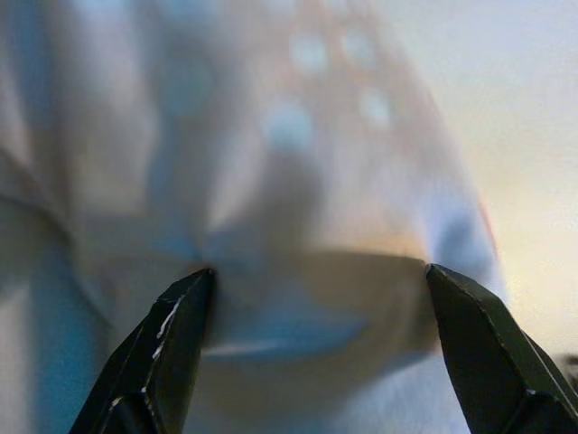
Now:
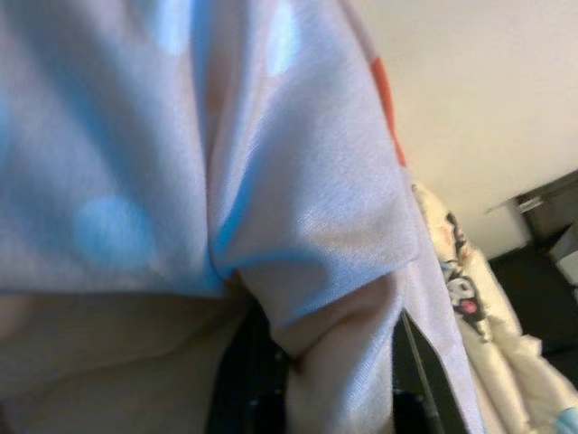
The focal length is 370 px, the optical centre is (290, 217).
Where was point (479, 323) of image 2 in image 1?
out of view
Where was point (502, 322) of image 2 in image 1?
out of view
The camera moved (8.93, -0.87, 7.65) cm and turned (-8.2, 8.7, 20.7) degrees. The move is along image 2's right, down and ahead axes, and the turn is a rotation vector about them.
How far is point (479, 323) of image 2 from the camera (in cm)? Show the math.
In image 1: out of view, so can't triangulate
Estimated depth: about 91.2 cm
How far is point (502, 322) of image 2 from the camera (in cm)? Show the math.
In image 1: out of view, so can't triangulate
Estimated depth: about 98.7 cm
